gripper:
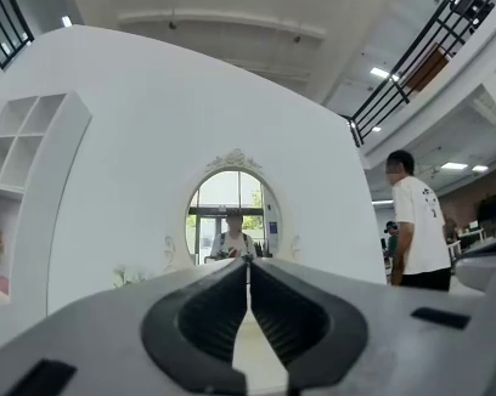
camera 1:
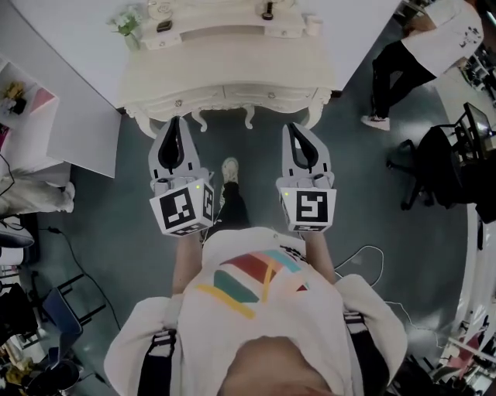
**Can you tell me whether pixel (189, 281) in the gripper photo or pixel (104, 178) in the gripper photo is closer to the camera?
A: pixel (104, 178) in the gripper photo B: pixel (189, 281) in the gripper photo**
B: pixel (189, 281) in the gripper photo

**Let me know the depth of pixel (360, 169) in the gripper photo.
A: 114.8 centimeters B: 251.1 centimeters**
A: 114.8 centimeters

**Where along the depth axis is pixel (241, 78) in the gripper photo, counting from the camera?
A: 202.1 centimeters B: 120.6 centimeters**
B: 120.6 centimeters

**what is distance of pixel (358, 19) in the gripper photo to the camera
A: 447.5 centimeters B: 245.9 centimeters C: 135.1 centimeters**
B: 245.9 centimeters

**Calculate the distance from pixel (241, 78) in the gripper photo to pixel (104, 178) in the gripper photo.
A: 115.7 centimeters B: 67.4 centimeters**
A: 115.7 centimeters

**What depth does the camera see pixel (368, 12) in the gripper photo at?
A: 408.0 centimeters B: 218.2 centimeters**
B: 218.2 centimeters

